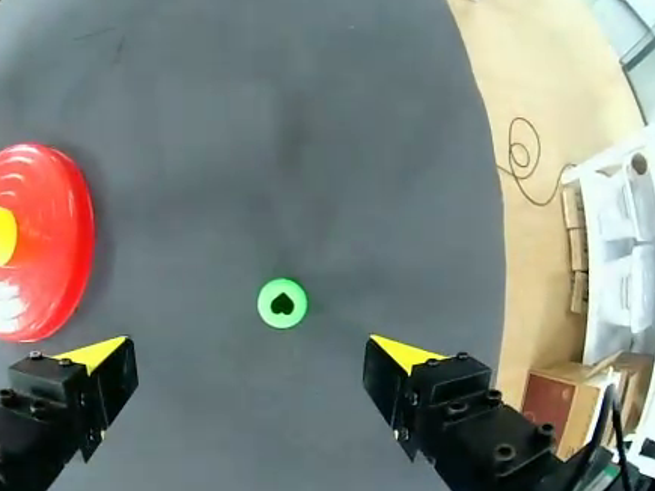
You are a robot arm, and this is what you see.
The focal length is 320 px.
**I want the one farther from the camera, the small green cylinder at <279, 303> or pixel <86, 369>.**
small green cylinder at <279, 303>

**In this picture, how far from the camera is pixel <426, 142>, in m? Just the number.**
0.231

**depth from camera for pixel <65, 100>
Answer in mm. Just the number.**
196

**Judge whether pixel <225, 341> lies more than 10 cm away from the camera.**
Yep

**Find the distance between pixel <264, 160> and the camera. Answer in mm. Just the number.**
213

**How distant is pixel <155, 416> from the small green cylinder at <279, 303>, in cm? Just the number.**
13.5

